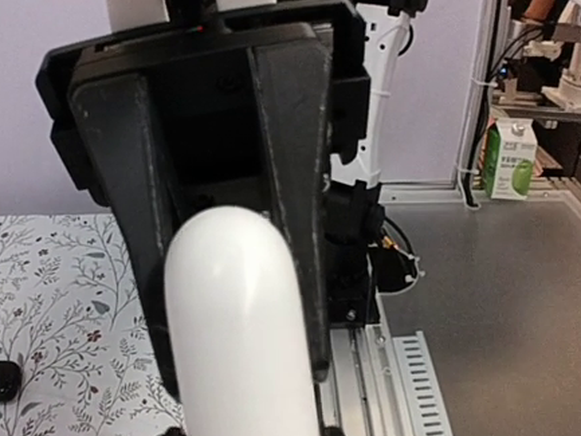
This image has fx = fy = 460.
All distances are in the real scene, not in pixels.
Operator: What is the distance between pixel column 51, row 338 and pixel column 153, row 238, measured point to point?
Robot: roughly 50 centimetres
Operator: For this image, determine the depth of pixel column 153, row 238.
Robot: 9 centimetres or so.
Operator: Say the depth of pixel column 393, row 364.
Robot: 48 centimetres, roughly.
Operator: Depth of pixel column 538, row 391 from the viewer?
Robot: Depth: 44 centimetres.
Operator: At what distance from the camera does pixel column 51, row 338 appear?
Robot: About 49 centimetres.
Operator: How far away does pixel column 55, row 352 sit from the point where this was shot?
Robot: Around 47 centimetres.
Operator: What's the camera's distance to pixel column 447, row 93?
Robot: Around 69 centimetres.
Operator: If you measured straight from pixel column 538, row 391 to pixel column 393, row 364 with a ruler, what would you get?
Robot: The distance is about 17 centimetres.
